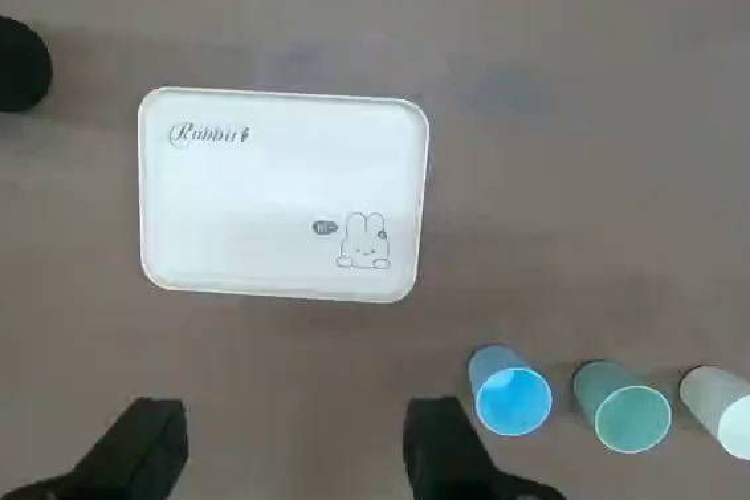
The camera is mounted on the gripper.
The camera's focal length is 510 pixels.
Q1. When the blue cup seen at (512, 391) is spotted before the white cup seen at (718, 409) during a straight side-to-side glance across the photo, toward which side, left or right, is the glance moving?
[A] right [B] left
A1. [A]

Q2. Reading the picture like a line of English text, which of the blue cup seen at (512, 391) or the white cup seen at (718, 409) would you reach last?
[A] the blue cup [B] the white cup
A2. [B]

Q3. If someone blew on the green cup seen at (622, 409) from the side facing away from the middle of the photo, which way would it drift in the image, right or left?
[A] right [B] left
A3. [B]

